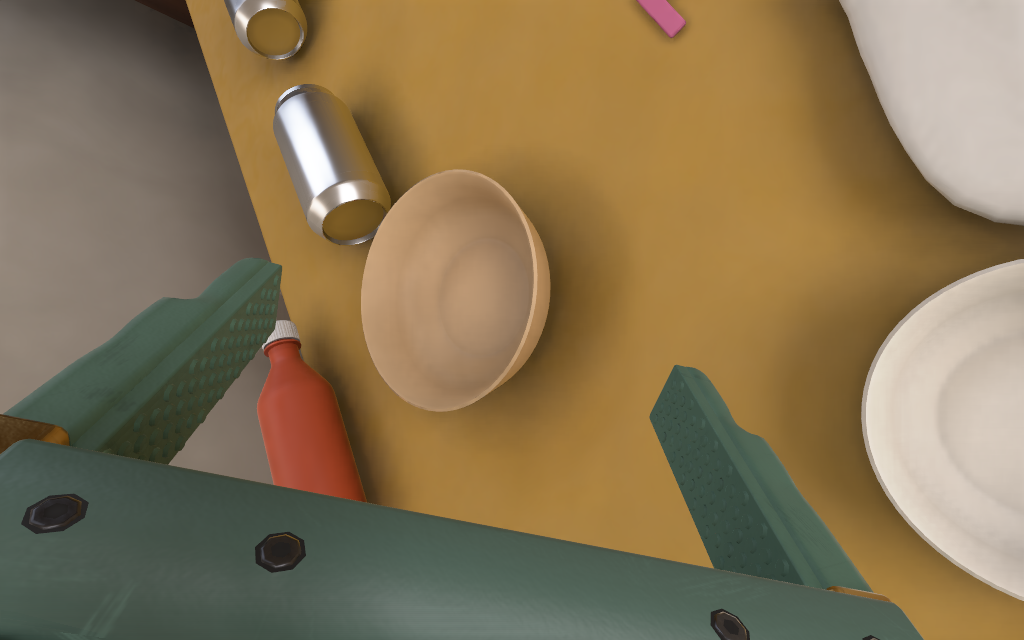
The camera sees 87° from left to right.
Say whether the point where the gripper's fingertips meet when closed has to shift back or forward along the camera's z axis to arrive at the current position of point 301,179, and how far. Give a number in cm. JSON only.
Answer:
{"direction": "forward", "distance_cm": 21.7}

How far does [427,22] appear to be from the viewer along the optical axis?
0.392 m

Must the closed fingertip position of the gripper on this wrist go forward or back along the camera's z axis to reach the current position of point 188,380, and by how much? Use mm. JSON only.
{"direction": "back", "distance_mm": 54}

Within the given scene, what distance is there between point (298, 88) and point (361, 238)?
0.122 meters

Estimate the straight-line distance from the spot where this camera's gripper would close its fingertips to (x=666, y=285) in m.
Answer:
0.148

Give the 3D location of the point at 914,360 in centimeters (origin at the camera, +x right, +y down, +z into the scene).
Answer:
(14.8, 1.5, 19.8)

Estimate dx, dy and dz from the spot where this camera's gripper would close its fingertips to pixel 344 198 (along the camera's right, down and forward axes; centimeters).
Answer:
(-10.2, -8.8, 20.4)

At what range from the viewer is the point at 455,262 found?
0.349m

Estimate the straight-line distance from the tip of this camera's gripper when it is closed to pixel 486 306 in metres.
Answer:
0.179

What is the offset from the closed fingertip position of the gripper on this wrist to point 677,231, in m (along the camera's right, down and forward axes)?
(0.091, -0.052, 0.116)

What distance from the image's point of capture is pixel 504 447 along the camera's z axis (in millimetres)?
323

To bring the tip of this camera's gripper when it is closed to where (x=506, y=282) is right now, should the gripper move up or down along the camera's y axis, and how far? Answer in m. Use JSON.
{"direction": "up", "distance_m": 0.030}

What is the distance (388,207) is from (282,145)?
9.1cm

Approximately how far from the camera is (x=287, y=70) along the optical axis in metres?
0.506

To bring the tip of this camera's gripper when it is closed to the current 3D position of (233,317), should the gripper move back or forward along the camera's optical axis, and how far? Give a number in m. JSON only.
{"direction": "back", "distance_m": 0.039}

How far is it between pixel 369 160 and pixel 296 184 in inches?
2.09

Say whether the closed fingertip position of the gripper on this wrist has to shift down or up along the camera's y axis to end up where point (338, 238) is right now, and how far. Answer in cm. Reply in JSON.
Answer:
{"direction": "up", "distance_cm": 6.6}

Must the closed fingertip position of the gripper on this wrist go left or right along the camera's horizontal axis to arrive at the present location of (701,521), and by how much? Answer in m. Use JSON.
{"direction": "right", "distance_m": 0.053}

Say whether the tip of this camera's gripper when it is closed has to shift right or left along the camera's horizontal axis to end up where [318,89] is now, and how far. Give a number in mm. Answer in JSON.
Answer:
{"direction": "left", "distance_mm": 136}

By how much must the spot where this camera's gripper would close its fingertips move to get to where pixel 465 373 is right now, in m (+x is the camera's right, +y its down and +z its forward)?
(-0.020, 0.025, 0.177)
